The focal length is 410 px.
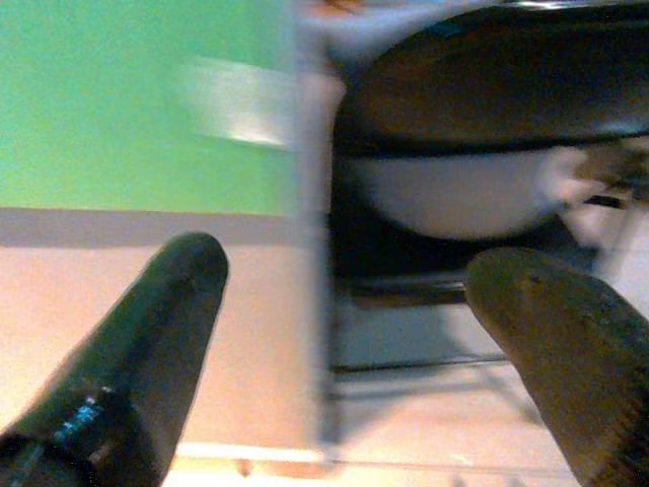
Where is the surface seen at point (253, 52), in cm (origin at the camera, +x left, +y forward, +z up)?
(3.8, 21.9, 9.9)

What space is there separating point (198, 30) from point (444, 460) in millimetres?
788

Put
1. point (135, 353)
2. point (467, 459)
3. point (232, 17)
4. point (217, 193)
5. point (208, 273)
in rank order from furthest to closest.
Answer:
point (467, 459)
point (217, 193)
point (232, 17)
point (208, 273)
point (135, 353)

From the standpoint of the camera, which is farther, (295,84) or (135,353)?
(295,84)

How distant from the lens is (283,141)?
0.254 m

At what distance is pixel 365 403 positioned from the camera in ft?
2.679

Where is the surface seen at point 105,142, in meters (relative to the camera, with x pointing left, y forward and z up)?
(0.138, 0.259, 0.061)

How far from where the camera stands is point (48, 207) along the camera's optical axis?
0.983 ft

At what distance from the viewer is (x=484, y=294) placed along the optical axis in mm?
94

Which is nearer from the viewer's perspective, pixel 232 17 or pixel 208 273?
pixel 208 273

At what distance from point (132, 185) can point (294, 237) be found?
0.123 meters

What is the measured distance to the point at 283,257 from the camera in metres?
0.340

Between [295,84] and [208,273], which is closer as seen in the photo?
[208,273]

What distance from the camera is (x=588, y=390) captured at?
0.066 metres

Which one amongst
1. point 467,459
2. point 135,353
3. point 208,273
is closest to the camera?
point 135,353

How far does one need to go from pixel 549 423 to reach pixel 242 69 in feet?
0.702

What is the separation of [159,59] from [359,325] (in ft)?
2.185

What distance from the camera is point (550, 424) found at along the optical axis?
77mm

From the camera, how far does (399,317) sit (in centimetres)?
83.4

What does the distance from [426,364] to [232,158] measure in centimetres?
71.5

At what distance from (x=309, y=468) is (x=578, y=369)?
0.768 metres

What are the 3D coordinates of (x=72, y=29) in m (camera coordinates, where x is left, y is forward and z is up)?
(0.132, 0.214, 0.109)

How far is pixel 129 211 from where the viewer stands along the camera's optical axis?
0.991 feet
